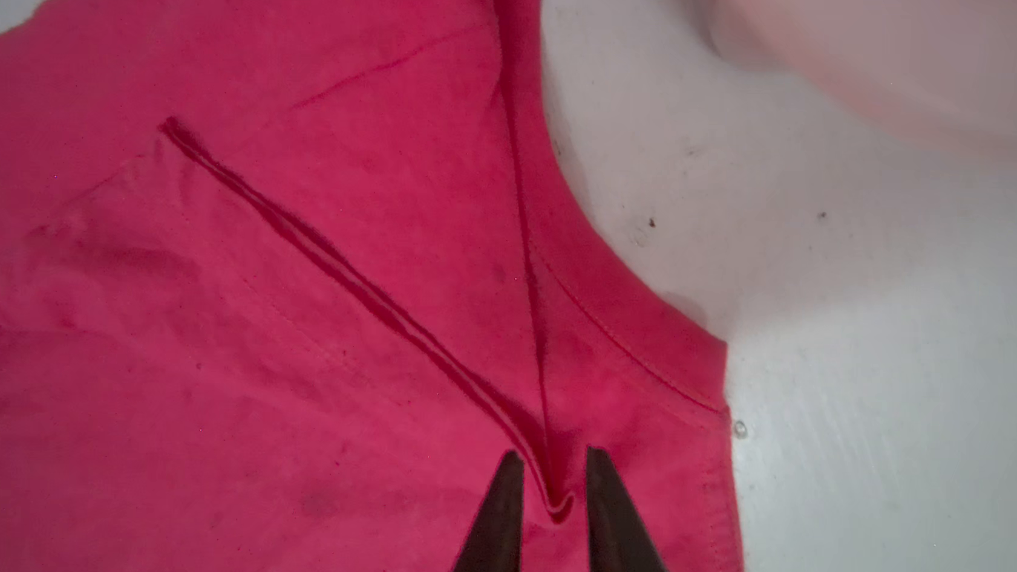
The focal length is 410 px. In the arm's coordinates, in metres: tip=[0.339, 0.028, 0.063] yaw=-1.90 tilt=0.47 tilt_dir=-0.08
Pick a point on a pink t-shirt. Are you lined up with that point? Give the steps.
Pink t-shirt: pixel (316, 299)
Going straight down, the gripper lands at: (568, 390)
Gap right in the image ~ -0.093 m
Gap up in the image ~ 0.030 m
Image right, in the arm's axes = (cos(yaw), sin(yaw)) = (cos(-1.90), sin(-1.90)) = (-0.323, -0.946)
Image up, in the arm's axes = (-sin(yaw), cos(yaw)) = (0.946, -0.323)
Move = gap right * image right + gap up * image up = -0.093 * (-0.323, -0.946) + 0.030 * (0.946, -0.323) = (0.058, 0.078) m
New position = tip + move = (0.339, 0.028) + (0.058, 0.078) = (0.397, 0.106) m
Distance to move = sqrt(0.058**2 + 0.078**2) = 0.097 m
Lined up (within 0.02 m)? 0.097 >= 0.02, so no
